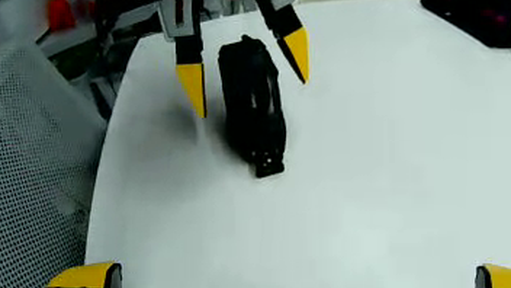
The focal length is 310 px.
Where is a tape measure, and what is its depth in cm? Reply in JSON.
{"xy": [251, 106], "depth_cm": 24.0}
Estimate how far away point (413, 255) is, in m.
0.18
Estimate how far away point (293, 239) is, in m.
0.20
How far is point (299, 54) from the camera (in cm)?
25.5
